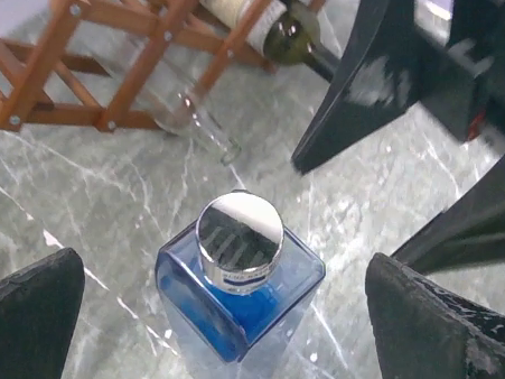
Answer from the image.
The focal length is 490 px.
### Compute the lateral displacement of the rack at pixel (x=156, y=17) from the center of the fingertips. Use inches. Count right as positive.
-3.0

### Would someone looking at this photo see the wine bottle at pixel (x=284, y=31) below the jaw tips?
no

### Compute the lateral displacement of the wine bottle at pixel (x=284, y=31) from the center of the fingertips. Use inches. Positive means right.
+1.9

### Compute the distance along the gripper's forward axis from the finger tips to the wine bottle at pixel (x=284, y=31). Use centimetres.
40.6

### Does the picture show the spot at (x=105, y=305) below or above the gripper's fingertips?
below

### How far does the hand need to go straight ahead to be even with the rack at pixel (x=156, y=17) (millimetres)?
322

